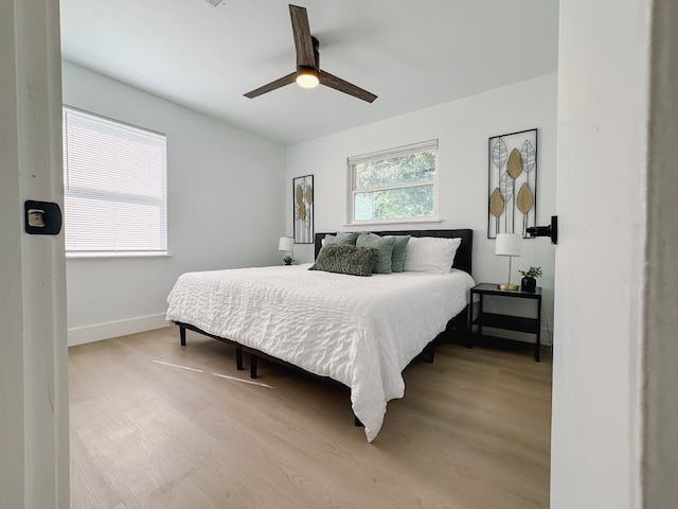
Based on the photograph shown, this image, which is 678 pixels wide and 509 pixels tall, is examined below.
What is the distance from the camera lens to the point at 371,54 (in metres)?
2.39

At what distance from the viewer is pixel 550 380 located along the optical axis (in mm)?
2006

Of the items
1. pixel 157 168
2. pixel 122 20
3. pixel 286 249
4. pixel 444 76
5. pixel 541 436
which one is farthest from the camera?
pixel 286 249

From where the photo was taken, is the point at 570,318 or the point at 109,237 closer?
the point at 570,318

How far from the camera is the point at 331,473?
1.18m

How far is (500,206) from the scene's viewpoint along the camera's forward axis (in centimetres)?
292

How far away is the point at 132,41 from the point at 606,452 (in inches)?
131

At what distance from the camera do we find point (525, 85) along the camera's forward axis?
277 centimetres

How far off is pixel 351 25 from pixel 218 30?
998 millimetres

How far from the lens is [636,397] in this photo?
0.72ft

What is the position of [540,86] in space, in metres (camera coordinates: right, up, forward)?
(1.94, 1.61, 2.70)

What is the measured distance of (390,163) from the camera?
371cm

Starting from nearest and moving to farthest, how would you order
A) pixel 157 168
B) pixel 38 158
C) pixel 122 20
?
pixel 38 158 → pixel 122 20 → pixel 157 168

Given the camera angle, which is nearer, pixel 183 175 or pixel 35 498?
pixel 35 498

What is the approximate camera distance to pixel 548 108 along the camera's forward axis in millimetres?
2674

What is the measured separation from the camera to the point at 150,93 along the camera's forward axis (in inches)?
121

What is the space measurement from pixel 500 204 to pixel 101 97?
4132mm

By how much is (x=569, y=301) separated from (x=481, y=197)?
2.85 m

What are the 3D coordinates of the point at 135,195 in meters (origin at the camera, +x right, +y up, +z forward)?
(-2.20, 0.63, 3.03)

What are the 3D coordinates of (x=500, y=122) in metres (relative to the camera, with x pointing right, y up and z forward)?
(1.68, 1.37, 2.92)

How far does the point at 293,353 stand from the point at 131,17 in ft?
8.50

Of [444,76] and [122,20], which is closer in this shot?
[122,20]

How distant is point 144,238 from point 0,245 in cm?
319
